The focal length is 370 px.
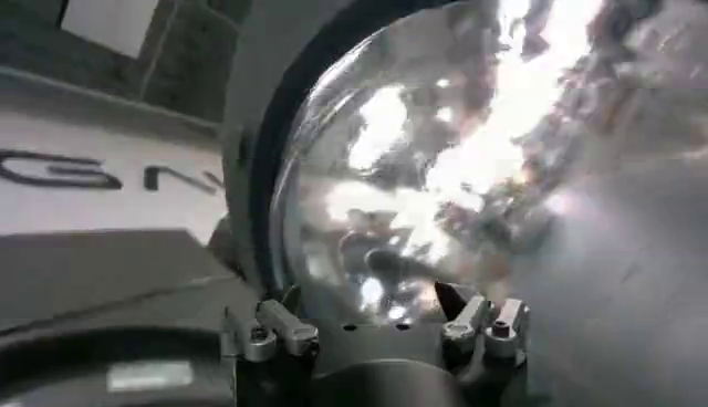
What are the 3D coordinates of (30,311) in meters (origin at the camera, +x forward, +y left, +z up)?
(0.338, 0.299, -0.100)

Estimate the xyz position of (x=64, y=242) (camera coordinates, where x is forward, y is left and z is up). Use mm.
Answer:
(441, 350, -47)

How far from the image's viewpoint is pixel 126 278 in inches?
17.49

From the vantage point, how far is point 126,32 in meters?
3.162

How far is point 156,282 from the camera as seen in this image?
468mm

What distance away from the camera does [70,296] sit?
1.231ft

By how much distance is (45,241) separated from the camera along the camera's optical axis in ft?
1.396

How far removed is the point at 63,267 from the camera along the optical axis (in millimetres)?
405

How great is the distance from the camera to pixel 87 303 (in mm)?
381

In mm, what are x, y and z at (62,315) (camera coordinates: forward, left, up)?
(353, 282, -109)

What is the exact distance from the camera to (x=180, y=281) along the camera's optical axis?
1.616 ft

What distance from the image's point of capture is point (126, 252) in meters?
0.488
